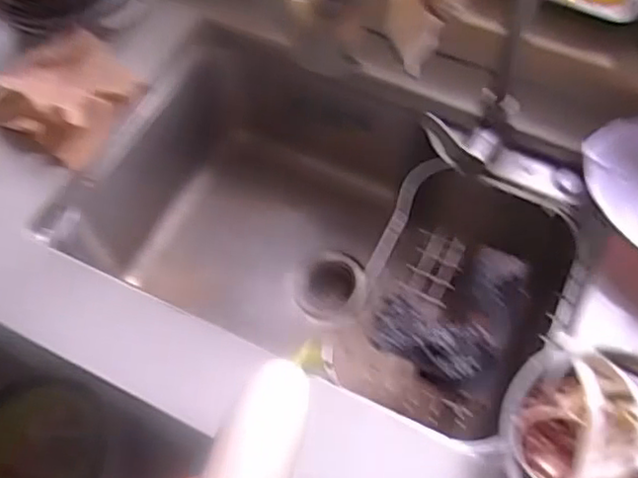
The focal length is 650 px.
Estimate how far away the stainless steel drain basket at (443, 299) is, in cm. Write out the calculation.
Endpoints: (506, 193), (405, 417)
Physical span ≈ 30.7 cm
Span in the image = sqrt((506 - 405)^2 + (417 - 193)^2) = 246 px
Depth = focal length * physical span / span in the image = 650 * 30.7 / 246 = 81.1 cm
